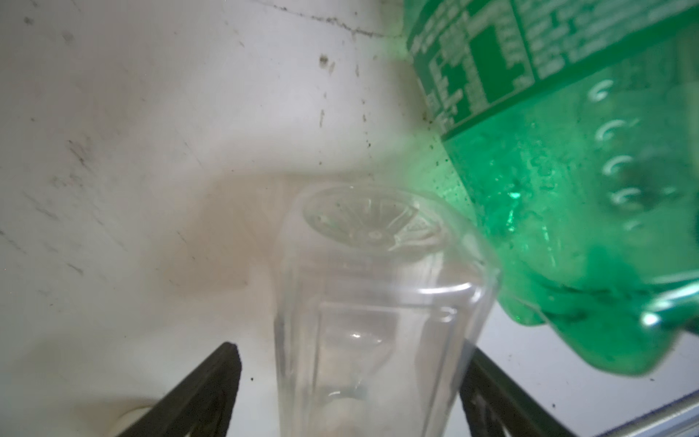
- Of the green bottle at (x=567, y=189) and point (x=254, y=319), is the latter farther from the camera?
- Yes
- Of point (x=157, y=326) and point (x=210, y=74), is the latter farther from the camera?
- No
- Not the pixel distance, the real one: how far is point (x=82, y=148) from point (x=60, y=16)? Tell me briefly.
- About 1.7 inches apart.
